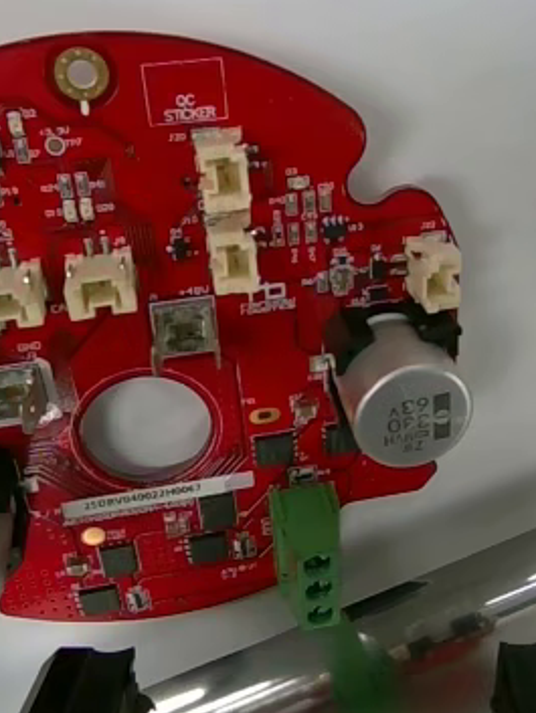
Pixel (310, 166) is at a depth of 3.9 inches.
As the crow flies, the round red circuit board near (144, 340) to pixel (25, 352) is 0.6 inches.
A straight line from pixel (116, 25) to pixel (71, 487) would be 2.6 inches long.
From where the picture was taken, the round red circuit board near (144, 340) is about 4.3 inches away.
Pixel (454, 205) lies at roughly 4.6 inches from the camera.
